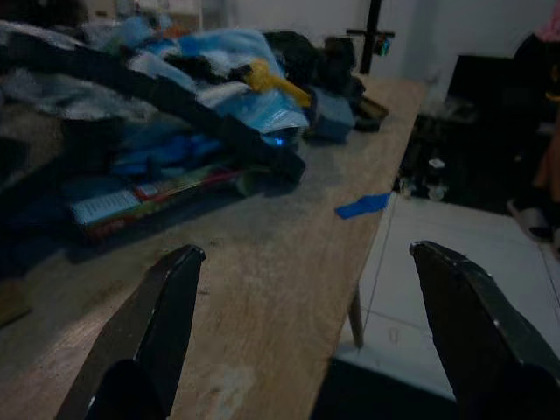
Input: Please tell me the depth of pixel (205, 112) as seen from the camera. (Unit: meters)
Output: That's 0.30 m.
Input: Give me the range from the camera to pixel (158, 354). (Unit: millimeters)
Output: 74 mm, roughly.
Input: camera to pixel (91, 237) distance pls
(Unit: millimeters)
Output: Pixel (91, 237) sits about 261 mm away.
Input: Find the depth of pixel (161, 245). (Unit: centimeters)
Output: Estimated at 27 cm.
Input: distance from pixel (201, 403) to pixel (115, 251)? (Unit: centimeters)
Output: Around 14 cm, point to point.
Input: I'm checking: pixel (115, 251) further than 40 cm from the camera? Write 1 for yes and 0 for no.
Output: 0
